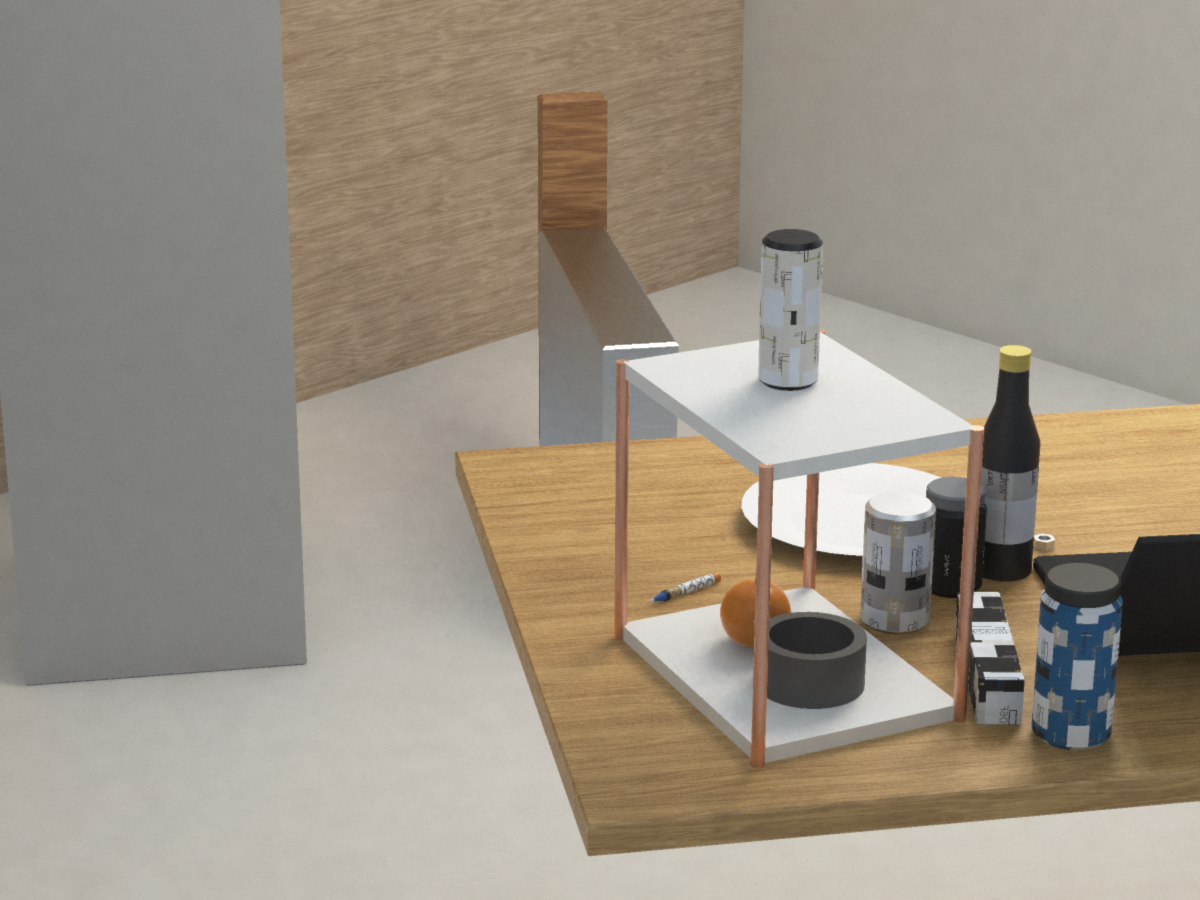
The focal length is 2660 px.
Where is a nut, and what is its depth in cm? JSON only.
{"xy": [1044, 542], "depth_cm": 269.1}
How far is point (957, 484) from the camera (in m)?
2.579
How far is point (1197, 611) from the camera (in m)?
2.421
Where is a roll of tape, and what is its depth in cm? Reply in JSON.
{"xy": [815, 660], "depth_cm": 232.2}
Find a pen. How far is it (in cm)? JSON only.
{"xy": [688, 587], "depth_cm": 259.1}
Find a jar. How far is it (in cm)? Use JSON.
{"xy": [1077, 656], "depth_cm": 226.3}
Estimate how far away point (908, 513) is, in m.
2.473
